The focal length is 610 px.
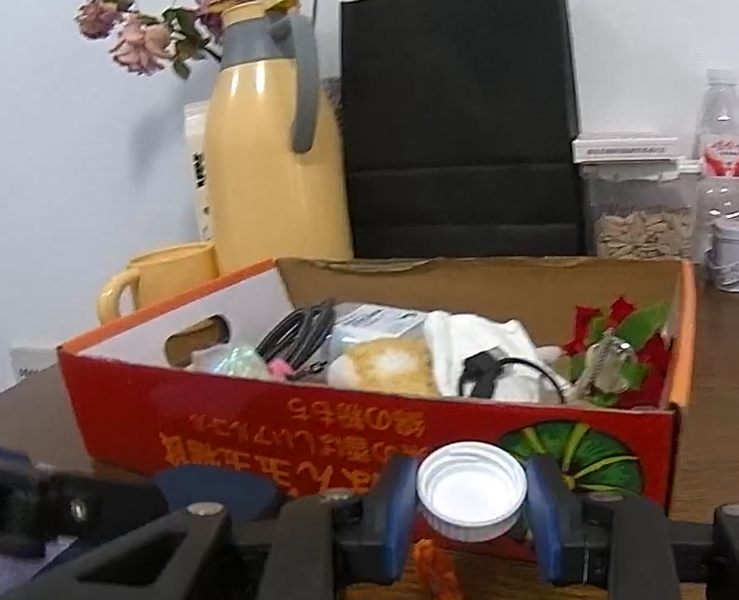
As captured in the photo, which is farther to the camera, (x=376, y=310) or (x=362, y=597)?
(x=376, y=310)

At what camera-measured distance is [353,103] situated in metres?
0.66

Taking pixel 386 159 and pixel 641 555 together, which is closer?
pixel 641 555

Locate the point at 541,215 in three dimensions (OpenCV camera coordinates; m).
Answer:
(0.172, -0.086, 0.600)

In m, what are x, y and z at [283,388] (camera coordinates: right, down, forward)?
(-0.035, 0.035, 0.241)

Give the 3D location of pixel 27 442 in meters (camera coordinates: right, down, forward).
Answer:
(-0.250, 0.097, 0.384)

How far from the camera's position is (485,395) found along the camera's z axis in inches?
9.79

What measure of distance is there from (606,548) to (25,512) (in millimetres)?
128

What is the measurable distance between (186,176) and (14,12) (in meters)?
0.62

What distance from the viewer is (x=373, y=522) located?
0.315 feet

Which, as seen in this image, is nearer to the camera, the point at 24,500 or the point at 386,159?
the point at 24,500

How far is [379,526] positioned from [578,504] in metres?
0.03

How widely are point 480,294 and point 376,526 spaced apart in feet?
1.16

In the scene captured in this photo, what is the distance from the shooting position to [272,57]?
0.55 m

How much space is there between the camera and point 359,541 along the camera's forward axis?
91 millimetres

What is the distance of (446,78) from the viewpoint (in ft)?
2.01

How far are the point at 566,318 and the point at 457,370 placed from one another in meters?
0.17

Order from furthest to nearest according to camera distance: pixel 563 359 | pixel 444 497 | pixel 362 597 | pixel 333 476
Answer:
pixel 563 359 → pixel 333 476 → pixel 362 597 → pixel 444 497

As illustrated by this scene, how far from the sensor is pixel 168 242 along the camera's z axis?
966 mm

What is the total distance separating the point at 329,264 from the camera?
19.45 inches

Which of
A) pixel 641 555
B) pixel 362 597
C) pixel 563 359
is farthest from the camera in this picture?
pixel 563 359

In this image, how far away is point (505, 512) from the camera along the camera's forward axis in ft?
0.38

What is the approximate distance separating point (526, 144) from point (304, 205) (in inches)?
8.99
